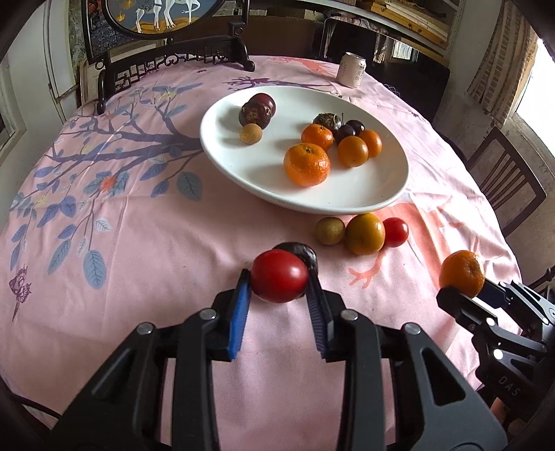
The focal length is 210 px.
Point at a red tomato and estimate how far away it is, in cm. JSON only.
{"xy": [278, 273], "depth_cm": 10.5}
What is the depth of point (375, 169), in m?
0.243
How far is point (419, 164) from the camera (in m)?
0.279
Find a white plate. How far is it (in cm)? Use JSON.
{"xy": [365, 188], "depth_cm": 22.1}
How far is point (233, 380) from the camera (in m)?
0.112
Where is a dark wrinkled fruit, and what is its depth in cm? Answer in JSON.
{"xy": [257, 113], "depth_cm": 23.2}
